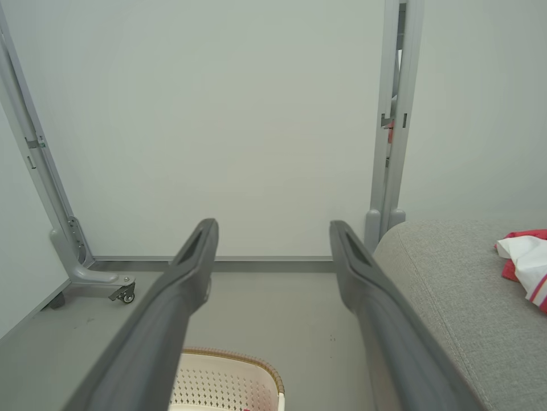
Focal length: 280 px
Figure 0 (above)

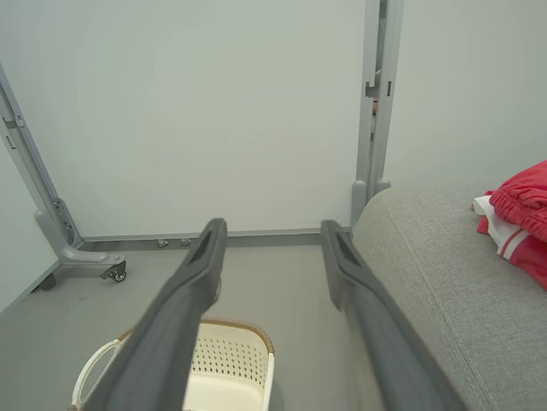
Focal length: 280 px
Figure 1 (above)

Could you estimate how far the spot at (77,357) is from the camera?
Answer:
About 62.6cm.
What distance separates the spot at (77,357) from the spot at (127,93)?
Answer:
About 66.7cm.
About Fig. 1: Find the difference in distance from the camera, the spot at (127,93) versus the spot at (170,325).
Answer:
About 65.3cm.
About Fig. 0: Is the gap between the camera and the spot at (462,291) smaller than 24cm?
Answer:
No.
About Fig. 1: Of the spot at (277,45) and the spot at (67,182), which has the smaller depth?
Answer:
The spot at (277,45).
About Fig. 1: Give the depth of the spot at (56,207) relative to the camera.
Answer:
About 86.4cm.
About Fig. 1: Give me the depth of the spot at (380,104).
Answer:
About 71.5cm.
